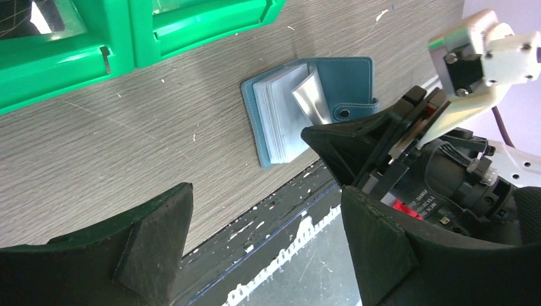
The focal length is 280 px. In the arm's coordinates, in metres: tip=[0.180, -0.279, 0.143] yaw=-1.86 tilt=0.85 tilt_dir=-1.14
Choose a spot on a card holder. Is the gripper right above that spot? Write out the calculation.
Card holder: pixel (346, 72)
Going straight down, the gripper lands at: (173, 136)
Gap right in the picture ~ 0.159 m
Gap up in the picture ~ 0.050 m
Picture right, in the arm's axes = (cos(yaw), sin(yaw)) = (cos(-1.86), sin(-1.86)) = (-0.285, -0.958)
Picture up, in the arm's axes = (-sin(yaw), cos(yaw)) = (0.958, -0.285)
Move = gap right * picture right + gap up * picture up = 0.159 * (-0.285, -0.958) + 0.050 * (0.958, -0.285) = (0.003, -0.167) m
Goal = tip + move = (0.180, -0.279) + (0.003, -0.167) = (0.183, -0.446) m
Length of the move = sqrt(0.003**2 + (-0.167)**2) = 0.167 m
Lined up (within 0.02 m)? 0.167 >= 0.02, so no
